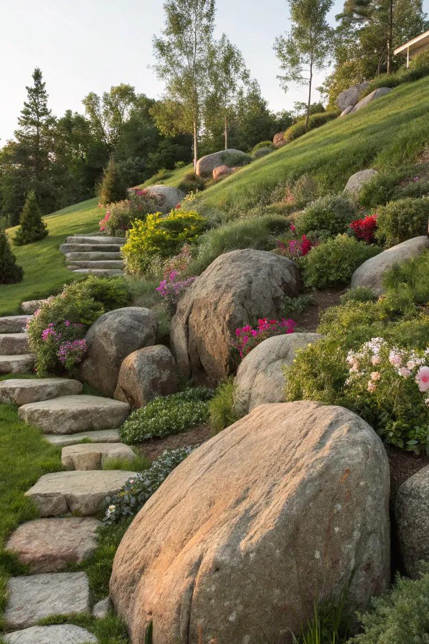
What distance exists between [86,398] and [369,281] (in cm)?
446

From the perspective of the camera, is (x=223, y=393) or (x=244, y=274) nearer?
(x=223, y=393)

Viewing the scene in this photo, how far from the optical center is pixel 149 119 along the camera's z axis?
161 feet

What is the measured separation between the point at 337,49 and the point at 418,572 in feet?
105

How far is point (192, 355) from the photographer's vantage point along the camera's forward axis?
7640mm

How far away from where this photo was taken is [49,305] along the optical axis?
8.89 m

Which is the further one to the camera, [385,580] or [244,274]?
[244,274]

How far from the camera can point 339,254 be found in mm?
7897

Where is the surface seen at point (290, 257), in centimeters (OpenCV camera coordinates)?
(131, -113, 883)

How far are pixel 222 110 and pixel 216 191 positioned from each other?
11.8m

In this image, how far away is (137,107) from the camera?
5259 centimetres

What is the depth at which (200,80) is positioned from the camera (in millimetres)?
26559

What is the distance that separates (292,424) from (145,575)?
51.9 inches

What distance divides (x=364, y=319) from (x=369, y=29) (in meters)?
37.9

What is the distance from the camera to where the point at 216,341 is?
7145 mm

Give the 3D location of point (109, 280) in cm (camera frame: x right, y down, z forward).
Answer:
(-221, -88, 1073)

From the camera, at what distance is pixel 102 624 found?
10.8ft

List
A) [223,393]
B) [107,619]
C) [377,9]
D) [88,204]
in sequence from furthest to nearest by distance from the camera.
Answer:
[377,9] > [88,204] > [223,393] > [107,619]

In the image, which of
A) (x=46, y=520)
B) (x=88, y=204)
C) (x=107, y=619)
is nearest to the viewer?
(x=107, y=619)

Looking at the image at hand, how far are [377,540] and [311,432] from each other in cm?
68

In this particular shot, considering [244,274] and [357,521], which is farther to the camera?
[244,274]

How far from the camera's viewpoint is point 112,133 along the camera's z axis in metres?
52.6

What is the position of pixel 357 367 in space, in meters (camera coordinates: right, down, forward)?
(1.11, 0.35, 4.00)
